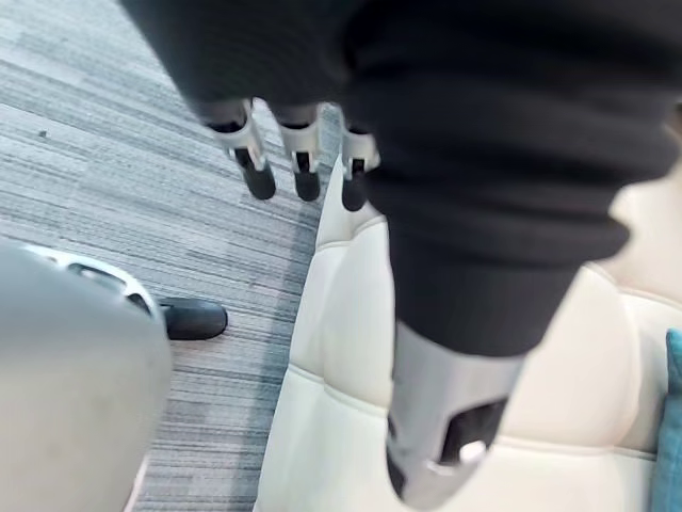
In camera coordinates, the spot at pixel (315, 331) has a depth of 41.0 cm.
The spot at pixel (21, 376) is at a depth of 14.7 cm.
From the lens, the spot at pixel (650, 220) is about 44.9 cm away.
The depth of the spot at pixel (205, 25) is 5.4 cm.
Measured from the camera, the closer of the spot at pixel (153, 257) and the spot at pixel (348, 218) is the spot at pixel (348, 218).
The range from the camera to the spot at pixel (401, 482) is 8.3 cm.
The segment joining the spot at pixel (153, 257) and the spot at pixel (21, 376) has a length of 42.7 cm.
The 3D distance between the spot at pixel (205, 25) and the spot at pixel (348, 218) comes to 34.9 cm.
